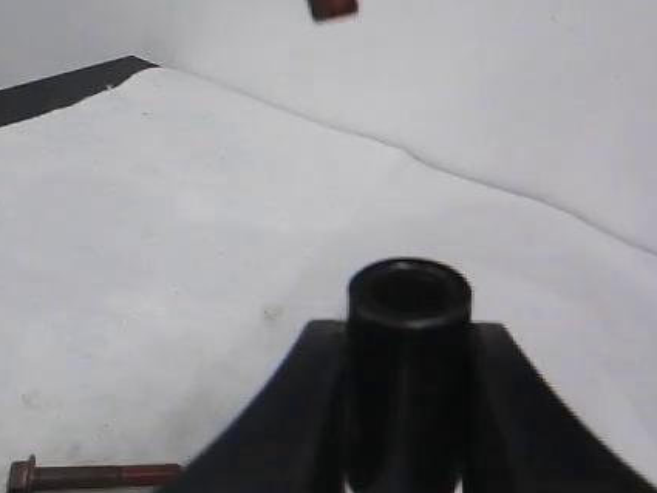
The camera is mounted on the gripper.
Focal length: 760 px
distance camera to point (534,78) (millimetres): 672
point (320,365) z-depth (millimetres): 102
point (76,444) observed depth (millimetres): 396
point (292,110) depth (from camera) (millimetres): 798
